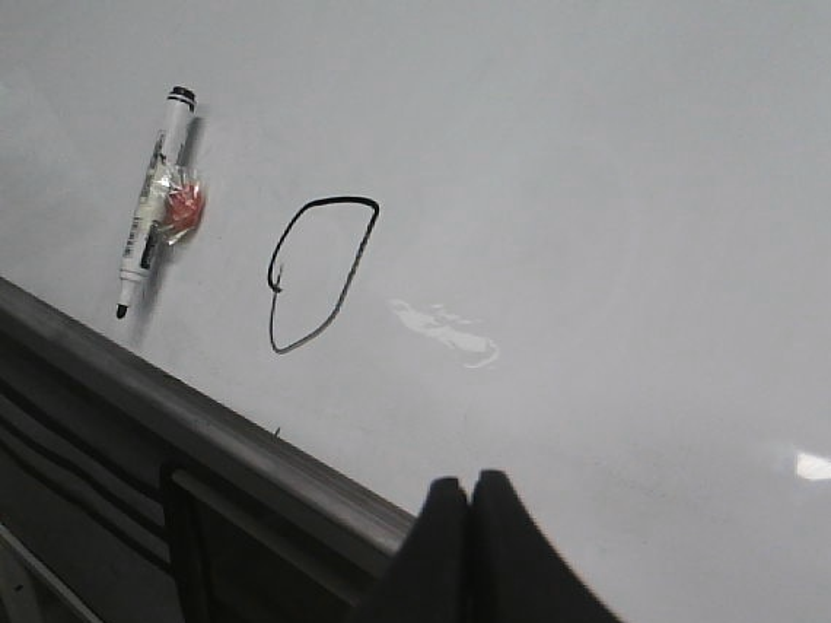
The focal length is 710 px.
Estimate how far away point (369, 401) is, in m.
0.34
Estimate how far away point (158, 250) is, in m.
0.43
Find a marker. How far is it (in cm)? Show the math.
Position in the image: (140, 248)
Endpoints: (122, 316), (184, 88)
Apparent size = sqrt((184 - 122)**2 + (316 - 88)**2) = 236 px
True size ~ 13.6 cm
Distance = focal length * true size / apparent size = 710 * 13.6 / 236 = 40.9 cm
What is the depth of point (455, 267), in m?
0.33
